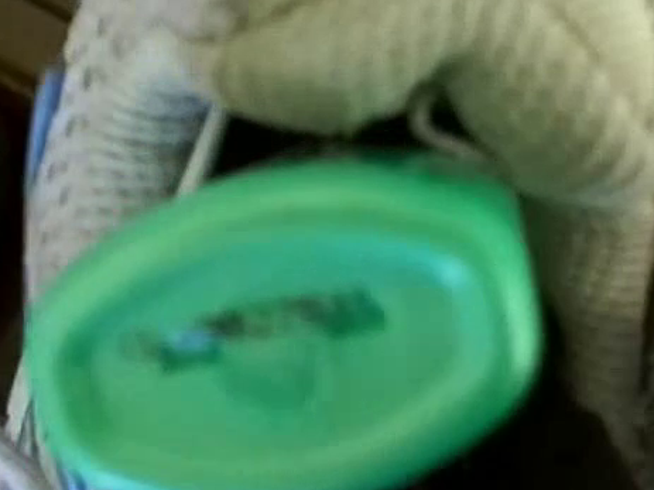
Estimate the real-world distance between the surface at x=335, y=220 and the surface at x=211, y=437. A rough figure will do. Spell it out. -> One inch
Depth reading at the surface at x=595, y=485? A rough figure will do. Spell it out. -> Four inches
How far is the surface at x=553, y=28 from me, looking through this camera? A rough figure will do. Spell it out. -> Three inches
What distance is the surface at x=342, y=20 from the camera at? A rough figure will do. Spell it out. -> Three inches
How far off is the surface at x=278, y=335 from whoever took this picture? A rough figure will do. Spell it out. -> Four inches
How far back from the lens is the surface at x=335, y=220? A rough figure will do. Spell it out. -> Three inches
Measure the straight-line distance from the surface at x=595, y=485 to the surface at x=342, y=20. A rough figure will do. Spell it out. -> Two inches
